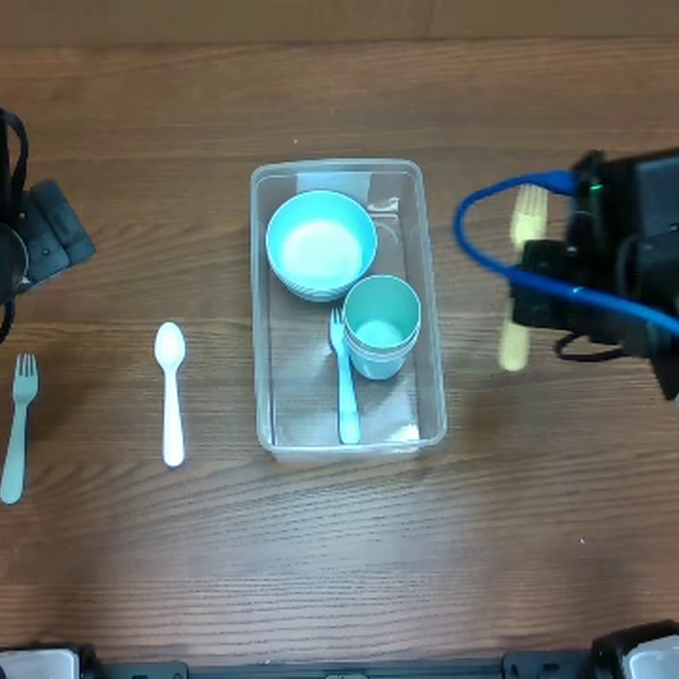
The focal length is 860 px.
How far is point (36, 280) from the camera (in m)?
0.659
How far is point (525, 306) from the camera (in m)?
0.645
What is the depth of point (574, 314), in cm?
62.2
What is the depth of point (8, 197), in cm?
56.5
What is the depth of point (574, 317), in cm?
62.5
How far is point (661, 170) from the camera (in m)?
0.518
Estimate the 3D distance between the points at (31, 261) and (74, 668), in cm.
31.9
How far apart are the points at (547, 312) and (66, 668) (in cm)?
45.6
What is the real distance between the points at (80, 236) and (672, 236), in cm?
43.2
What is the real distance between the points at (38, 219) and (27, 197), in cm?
1.9
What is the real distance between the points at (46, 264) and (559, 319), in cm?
39.3
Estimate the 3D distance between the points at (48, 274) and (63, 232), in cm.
3.9
